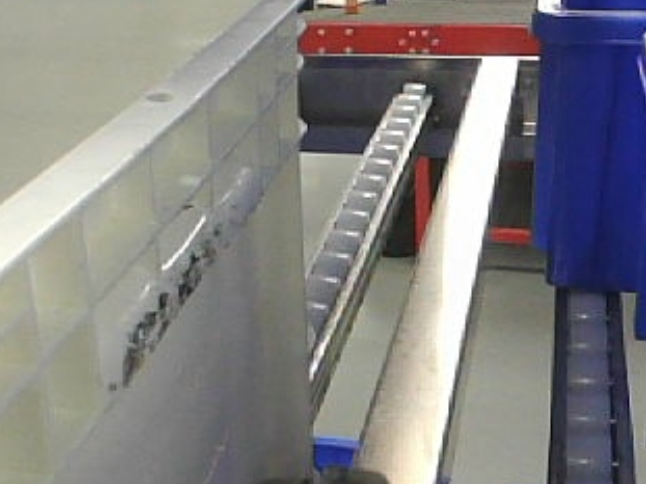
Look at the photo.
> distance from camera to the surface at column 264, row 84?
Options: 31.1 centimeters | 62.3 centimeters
31.1 centimeters
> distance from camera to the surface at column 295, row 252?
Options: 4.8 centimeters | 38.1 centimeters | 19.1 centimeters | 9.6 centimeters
38.1 centimeters
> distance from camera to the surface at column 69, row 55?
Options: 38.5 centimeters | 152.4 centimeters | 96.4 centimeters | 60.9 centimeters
38.5 centimeters
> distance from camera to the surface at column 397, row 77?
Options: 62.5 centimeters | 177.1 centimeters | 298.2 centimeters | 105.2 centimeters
105.2 centimeters
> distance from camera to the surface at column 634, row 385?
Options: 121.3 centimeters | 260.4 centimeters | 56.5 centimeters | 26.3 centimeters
56.5 centimeters
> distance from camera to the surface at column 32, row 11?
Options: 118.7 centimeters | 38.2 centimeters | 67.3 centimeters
38.2 centimeters
